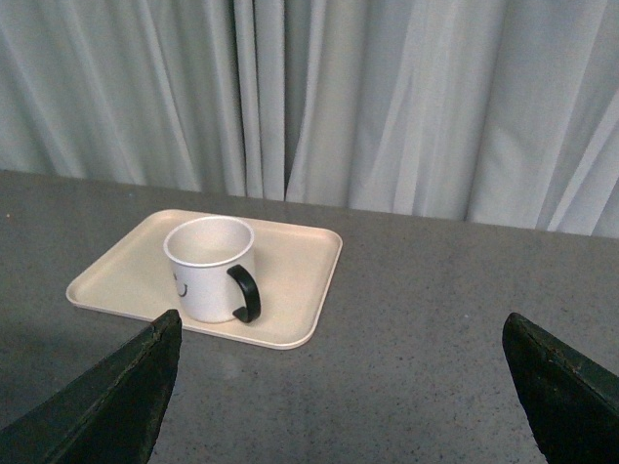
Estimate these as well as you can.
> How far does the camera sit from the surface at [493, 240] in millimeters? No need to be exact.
567 millimeters
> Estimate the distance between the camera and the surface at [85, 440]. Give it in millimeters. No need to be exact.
63 millimeters
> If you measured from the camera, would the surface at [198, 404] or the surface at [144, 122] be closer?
The surface at [198, 404]
